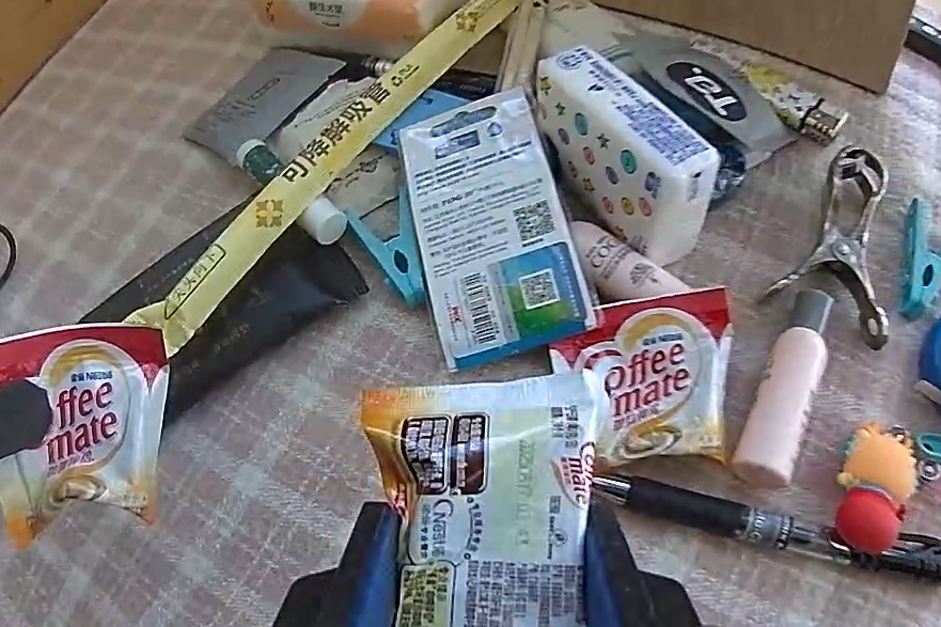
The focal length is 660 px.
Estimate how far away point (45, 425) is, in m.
0.14
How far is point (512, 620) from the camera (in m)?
0.10
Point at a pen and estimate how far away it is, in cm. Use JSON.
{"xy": [783, 524], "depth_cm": 18.3}
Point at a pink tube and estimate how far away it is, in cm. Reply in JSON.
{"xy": [783, 397], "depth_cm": 19.3}
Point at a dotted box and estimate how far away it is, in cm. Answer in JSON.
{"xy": [624, 152], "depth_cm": 20.2}
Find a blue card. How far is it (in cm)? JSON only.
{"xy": [497, 235], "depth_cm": 23.2}
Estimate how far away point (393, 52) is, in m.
0.29
